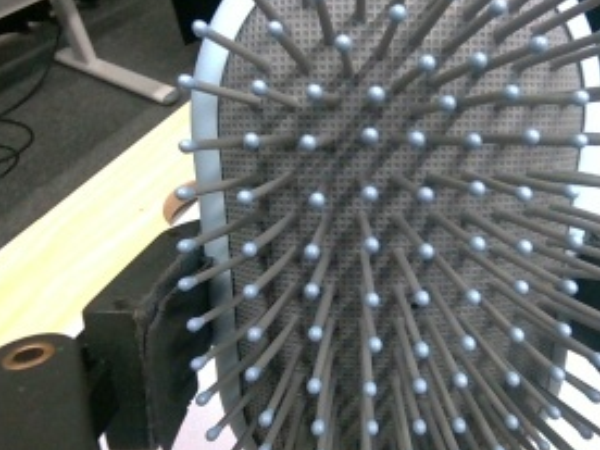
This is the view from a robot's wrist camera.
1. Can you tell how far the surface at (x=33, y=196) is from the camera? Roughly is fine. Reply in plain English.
The range from the camera to the surface at (x=33, y=196) is 130 cm.
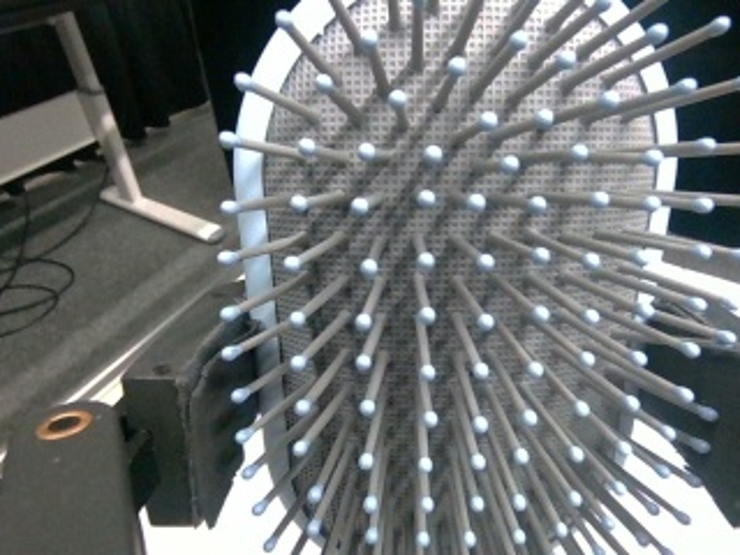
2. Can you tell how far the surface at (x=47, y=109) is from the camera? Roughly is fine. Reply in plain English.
The range from the camera to the surface at (x=47, y=109) is 146 cm.
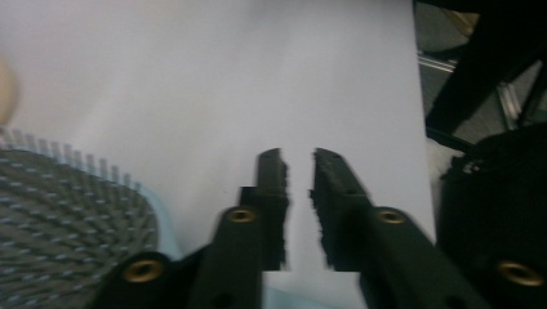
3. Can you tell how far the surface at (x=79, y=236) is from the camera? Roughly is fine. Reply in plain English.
The range from the camera to the surface at (x=79, y=236) is 13 cm.
